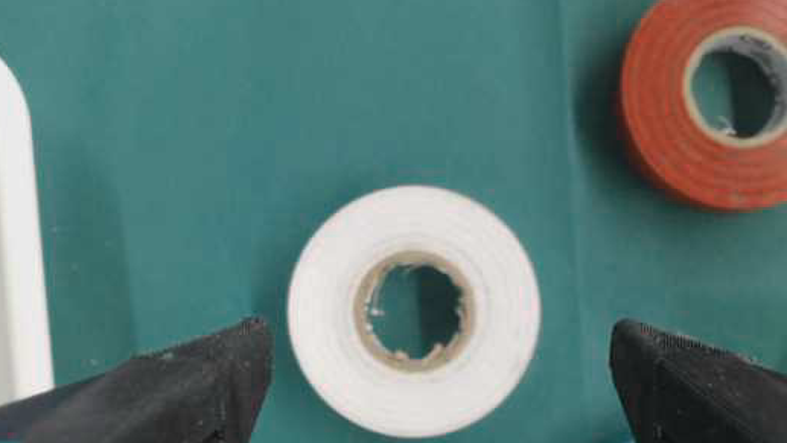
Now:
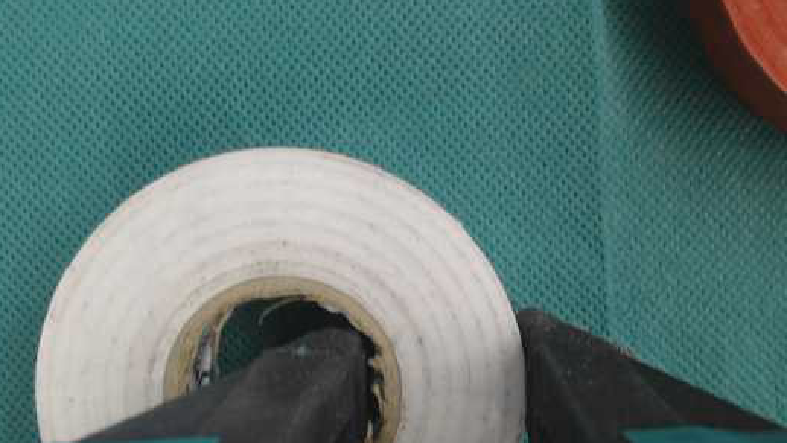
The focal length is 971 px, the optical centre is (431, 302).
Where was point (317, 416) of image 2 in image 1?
on the gripper
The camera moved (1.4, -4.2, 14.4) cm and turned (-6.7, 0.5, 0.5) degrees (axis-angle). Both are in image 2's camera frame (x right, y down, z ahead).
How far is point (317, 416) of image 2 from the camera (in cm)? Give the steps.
Same point in image 1: it moves with the camera, so can't triangulate
Depth by eye ≈ 10.4 cm
